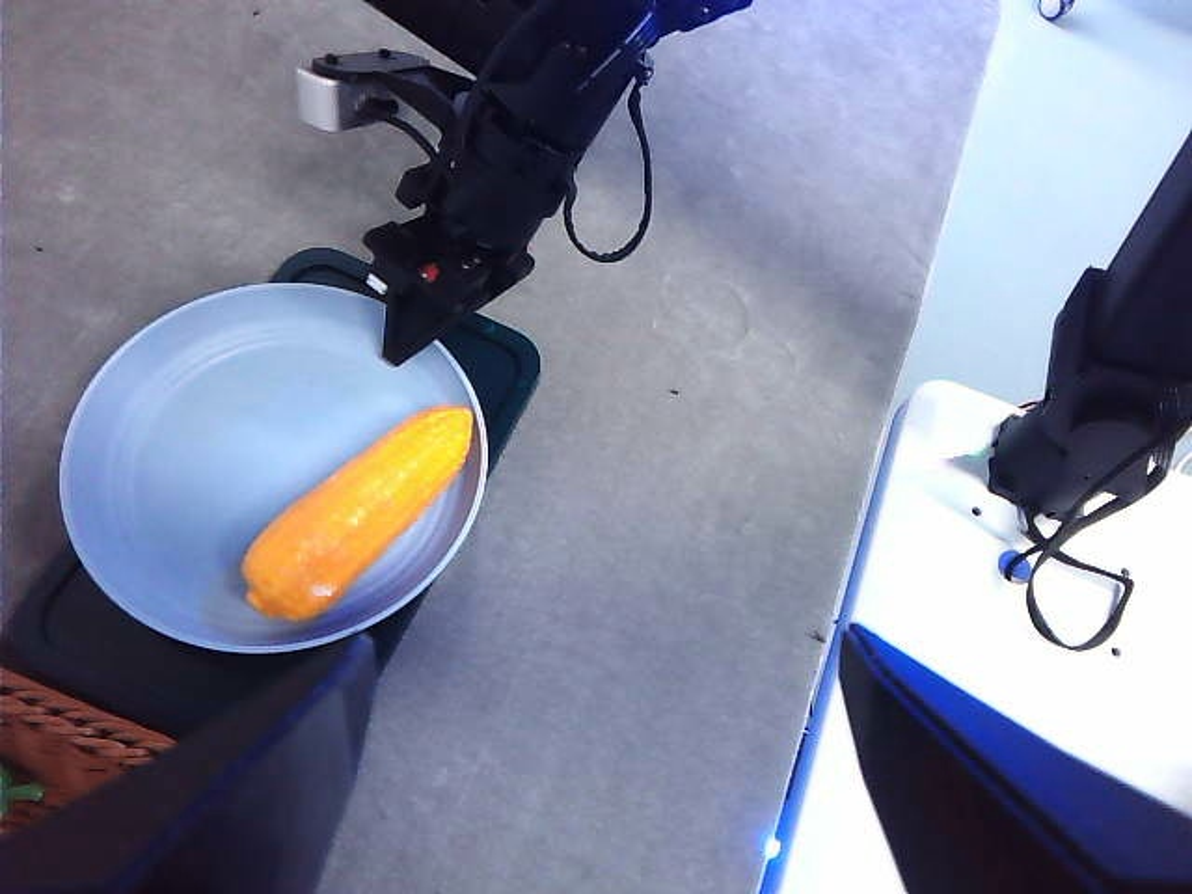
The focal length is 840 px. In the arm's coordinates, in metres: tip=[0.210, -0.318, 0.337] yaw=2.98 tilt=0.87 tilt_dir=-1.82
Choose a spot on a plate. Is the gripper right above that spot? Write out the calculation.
Plate: at (189, 412)
Where the gripper would land: (551, 841)
Offset right in the picture ≈ -0.198 m
Offset up in the picture ≈ 0.204 m
Picture right, in the arm's axes = (cos(yaw), sin(yaw)) = (cos(2.98), sin(2.98)) = (-0.987, 0.161)
Picture up, in the arm's axes = (-sin(yaw), cos(yaw)) = (-0.161, -0.987)
Move = offset right × picture right + offset up × picture up = -0.198 × (-0.987, 0.161) + 0.204 × (-0.161, -0.987) = (0.163, -0.233) m
Target = tip + move = (0.210, -0.318) + (0.163, -0.233) = (0.373, -0.551) m
Length of the move = √(0.163² + (-0.233)²) = 0.284 m
Lined up (within 0.02 m)? 0.284 ≥ 0.02, so no
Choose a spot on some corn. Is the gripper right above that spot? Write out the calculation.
Corn: at (356, 513)
Where the gripper would land: (551, 841)
Offset right in the picture ≈ -0.098 m
Offset up in the picture ≈ 0.136 m
Picture right, in the arm's axes = (cos(yaw), sin(yaw)) = (cos(2.98), sin(2.98)) = (-0.987, 0.161)
Picture up, in the arm's axes = (-sin(yaw), cos(yaw)) = (-0.161, -0.987)
Move = offset right × picture right + offset up × picture up = -0.098 × (-0.987, 0.161) + 0.136 × (-0.161, -0.987) = (0.075, -0.150) m
Target = tip + move = (0.210, -0.318) + (0.075, -0.150) = (0.285, -0.468) m
Length of the move = √(0.075² + (-0.150)²) = 0.168 m
Lined up (within 0.02 m)? 0.168 ≥ 0.02, so no
